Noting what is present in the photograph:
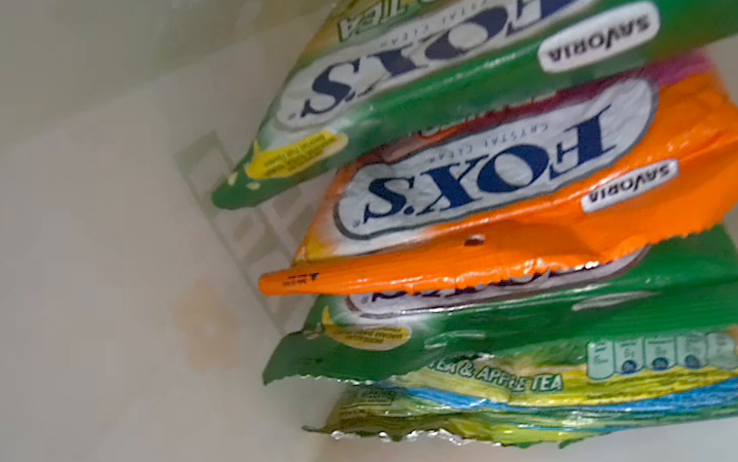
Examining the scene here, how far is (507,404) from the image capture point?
17.1 centimetres

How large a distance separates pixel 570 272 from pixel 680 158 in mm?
39

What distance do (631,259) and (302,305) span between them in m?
0.12

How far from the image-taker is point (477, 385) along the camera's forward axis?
17.1 cm

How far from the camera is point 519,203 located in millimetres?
161

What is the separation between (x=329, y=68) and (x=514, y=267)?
0.09m

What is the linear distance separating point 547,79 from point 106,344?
0.13 metres

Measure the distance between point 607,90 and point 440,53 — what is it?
4.7 cm

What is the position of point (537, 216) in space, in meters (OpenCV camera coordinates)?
(0.047, -0.003, 0.158)

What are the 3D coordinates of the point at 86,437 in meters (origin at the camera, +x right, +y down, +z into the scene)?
(-0.070, 0.049, 0.146)

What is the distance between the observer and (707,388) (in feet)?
0.50

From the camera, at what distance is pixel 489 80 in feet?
0.51

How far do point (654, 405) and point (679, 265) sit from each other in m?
0.04

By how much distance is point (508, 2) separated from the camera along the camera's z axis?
163 millimetres

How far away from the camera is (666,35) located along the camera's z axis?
0.454ft

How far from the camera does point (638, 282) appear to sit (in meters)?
0.15

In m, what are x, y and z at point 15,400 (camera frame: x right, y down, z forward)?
(-0.078, 0.037, 0.135)

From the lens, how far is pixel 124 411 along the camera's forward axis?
156mm
